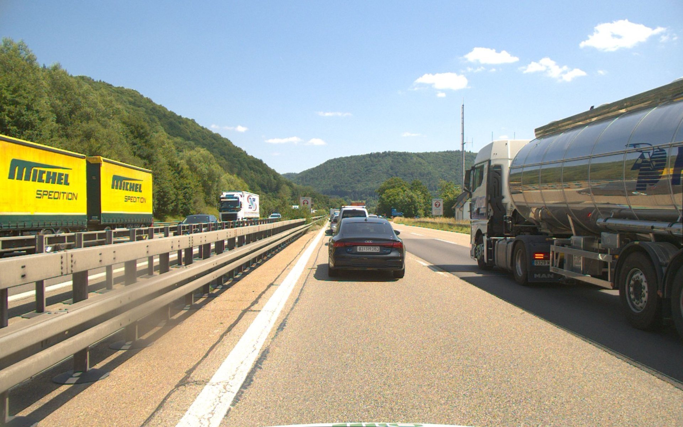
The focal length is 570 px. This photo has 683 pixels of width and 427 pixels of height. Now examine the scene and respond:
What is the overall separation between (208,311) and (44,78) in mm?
63611

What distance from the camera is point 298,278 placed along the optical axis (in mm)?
13688

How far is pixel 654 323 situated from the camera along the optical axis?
7690 millimetres

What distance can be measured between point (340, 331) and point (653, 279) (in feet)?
14.1

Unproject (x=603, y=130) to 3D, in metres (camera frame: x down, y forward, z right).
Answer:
(-1.31, 9.98, 4.45)

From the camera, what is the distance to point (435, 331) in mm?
7549

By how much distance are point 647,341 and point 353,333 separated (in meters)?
3.67

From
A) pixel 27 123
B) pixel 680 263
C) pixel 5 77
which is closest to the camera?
pixel 680 263

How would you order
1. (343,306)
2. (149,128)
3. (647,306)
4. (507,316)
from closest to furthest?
1. (647,306)
2. (507,316)
3. (343,306)
4. (149,128)

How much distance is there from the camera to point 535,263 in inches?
487

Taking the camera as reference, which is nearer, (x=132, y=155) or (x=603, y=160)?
(x=603, y=160)

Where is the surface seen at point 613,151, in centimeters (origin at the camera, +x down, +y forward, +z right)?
(-89, 914, 424)

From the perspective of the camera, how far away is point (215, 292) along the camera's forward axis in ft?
36.4

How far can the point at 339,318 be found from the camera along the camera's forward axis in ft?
27.4

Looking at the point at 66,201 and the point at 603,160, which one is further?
the point at 66,201

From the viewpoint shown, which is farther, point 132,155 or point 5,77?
point 132,155

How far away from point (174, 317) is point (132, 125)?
7107 cm

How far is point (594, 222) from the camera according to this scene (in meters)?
10.6

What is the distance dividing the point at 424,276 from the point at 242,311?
256 inches

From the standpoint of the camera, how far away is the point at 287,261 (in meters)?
18.4

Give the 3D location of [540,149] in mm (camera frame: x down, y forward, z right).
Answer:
(-1314, 13024, 4390)

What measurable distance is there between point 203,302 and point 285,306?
151 centimetres

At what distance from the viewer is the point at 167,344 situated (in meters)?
6.64
